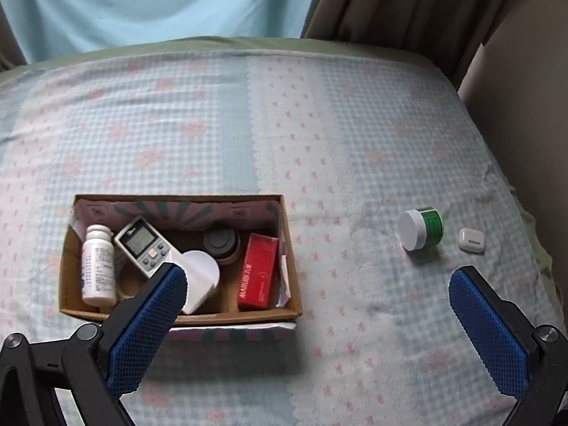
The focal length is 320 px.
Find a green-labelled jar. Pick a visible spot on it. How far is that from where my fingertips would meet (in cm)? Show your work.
Where the fingertips would meet: at (317, 265), depth ~ 13.1 cm
Green-labelled jar: at (420, 229), depth ~ 49.7 cm
Ahead = object depth - fingertip depth = 49.7 - 13.1 = 36.6 cm
Right of the fingertips ~ 16.9 cm
Down from the fingertips ~ 4.0 cm
Total distance = sqrt(ahead**2 + right**2 + down**2) = sqrt(36.6**2 + 16.9**2 + 4.0**2) = 40.5 cm
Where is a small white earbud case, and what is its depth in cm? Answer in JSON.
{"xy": [471, 240], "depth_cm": 55.4}
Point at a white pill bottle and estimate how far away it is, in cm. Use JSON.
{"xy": [98, 265], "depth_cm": 33.6}
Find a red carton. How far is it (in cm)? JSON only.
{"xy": [260, 270], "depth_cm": 43.2}
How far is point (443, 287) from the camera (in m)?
0.507
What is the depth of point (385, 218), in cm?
56.2
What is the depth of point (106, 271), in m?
0.341
